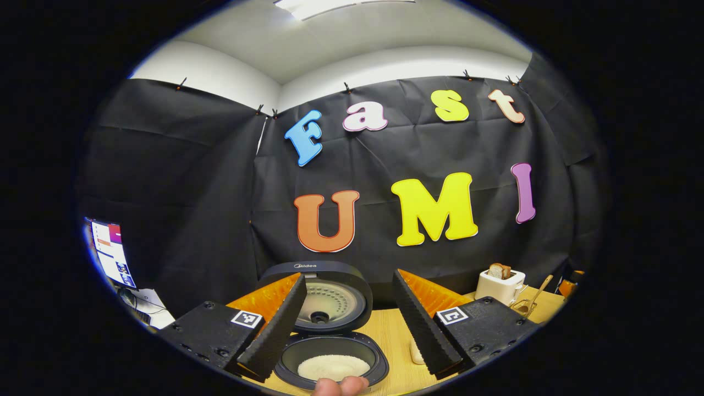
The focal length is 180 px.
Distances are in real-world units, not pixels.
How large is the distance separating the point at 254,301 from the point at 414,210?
63.0cm

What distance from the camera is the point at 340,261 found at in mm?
683

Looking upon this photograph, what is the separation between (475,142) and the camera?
569 millimetres

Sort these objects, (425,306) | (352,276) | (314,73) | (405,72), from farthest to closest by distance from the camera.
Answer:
(314,73)
(405,72)
(352,276)
(425,306)

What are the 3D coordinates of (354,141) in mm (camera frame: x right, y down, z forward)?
(16, -314, 781)

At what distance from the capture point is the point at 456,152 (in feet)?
1.966

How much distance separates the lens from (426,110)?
2.168 feet

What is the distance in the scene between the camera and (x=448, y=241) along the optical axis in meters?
0.575

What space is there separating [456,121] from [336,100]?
2.187 feet

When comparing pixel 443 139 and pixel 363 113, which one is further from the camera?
pixel 363 113

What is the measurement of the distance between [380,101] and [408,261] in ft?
2.855

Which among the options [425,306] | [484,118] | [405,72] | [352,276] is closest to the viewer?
[425,306]

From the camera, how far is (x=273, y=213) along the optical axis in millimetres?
819

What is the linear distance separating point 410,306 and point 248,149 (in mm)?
1101

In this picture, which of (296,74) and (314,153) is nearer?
(314,153)

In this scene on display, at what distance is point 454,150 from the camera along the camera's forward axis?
1.975ft

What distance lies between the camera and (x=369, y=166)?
73.4cm

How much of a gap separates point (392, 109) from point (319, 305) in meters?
0.910

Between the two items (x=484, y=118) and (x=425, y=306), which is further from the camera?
(x=484, y=118)

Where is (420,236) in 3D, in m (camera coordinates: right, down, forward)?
(0.264, 0.158, 0.614)

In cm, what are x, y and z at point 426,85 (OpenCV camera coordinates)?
(39.8, -68.7, 66.6)

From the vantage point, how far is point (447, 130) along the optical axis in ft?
2.033

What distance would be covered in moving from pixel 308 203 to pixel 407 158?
49.1 centimetres
